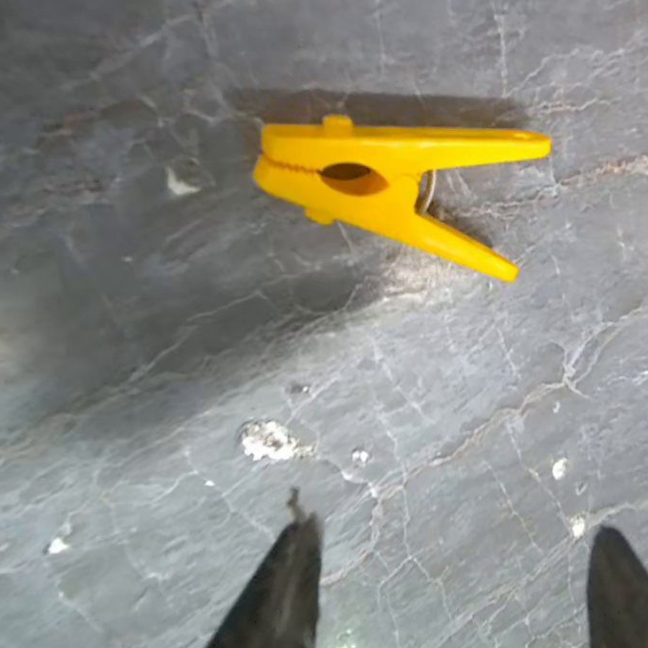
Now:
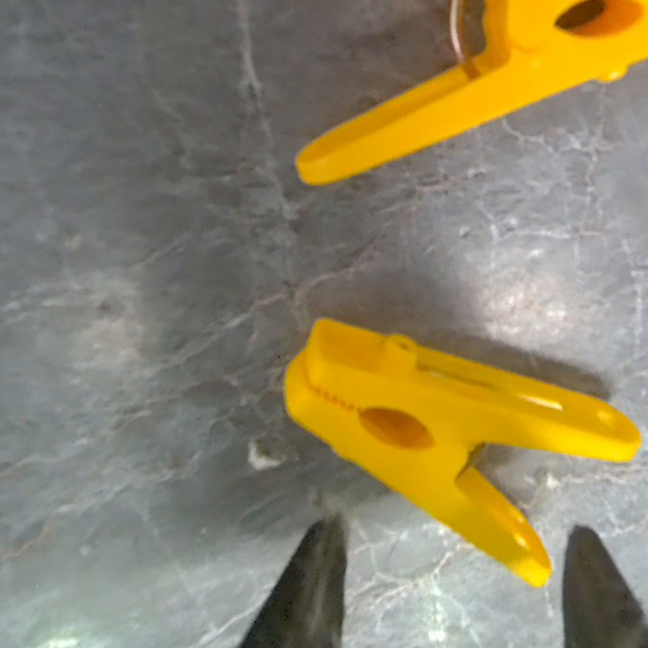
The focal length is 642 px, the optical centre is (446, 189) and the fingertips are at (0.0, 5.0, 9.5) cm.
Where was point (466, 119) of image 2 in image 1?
out of view
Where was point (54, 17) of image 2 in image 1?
out of view
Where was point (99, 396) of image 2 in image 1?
[19, 111]
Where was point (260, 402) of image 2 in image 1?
[176, 126]
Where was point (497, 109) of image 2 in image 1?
out of view
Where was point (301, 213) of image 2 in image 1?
out of view
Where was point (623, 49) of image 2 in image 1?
out of view
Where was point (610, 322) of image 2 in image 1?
[480, 62]
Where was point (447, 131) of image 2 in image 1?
out of view
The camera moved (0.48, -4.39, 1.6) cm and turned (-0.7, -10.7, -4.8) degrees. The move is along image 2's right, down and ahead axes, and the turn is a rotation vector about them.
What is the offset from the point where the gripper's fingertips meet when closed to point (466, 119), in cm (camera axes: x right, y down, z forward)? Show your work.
In image 1: out of view, so can't triangulate
Estimated depth ~ 7.8 cm
Right of the camera = (x - centre x) * depth / focal length = (466 - 446) * 7.8 / 642 = 0.2 cm
Down from the camera = (y - centre y) * depth / focal length = (119 - 189) * 7.8 / 642 = -0.9 cm
Offset = (right, down, depth) - fingertips = (0.2, -0.9, 7.8) - (0.0, 5.0, 9.5) = (0.2, -5.9, -1.7) cm
If I closed now, would that point be between the fingertips? no
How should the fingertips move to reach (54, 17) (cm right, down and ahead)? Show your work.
In image 1: out of view, so can't triangulate
Estimated depth ~ 7.5 cm
Right of the camera = (x - centre x) * depth / focal length = (54 - 446) * 7.5 / 642 = -4.6 cm
Down from the camera = (y - centre y) * depth / focal length = (17 - 189) * 7.5 / 642 = -2.0 cm
Offset = (right, down, depth) - fingertips = (-4.6, -2.0, 7.5) - (0.0, 5.0, 9.5) = (-4.6, -7.0, -2.0) cm
If I closed now, would that point be between the fingertips? no
